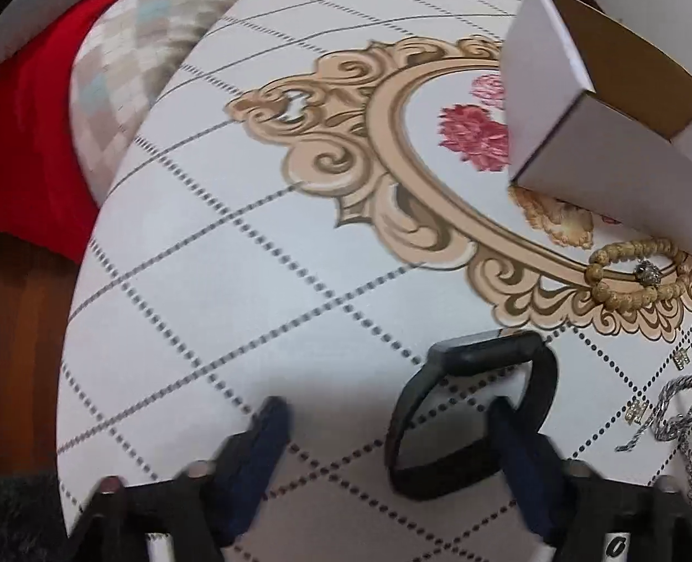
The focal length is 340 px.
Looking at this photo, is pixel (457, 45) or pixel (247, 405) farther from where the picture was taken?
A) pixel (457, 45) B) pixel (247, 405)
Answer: A
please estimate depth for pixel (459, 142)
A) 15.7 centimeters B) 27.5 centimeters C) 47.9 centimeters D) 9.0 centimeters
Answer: A
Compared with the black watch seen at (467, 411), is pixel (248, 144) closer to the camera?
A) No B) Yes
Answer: A
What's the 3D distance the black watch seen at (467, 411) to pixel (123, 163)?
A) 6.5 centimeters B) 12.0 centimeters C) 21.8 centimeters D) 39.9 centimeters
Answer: C
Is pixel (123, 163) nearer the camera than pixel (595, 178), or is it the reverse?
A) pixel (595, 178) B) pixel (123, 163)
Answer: A
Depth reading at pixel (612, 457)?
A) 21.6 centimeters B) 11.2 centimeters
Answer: B
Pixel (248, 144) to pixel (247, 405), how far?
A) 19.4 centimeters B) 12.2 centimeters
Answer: B
